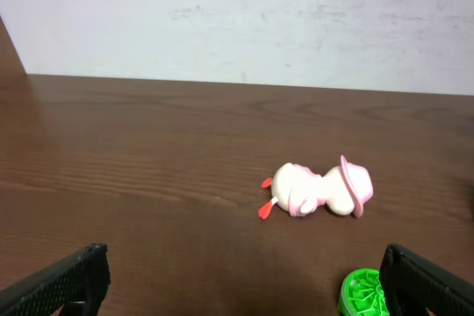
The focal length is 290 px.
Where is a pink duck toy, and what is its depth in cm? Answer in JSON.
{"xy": [318, 190], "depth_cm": 30.1}
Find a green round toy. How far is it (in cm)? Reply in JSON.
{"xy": [363, 294], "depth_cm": 22.1}
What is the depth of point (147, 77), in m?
0.614
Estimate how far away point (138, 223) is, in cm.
30.6
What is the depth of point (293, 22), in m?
0.511
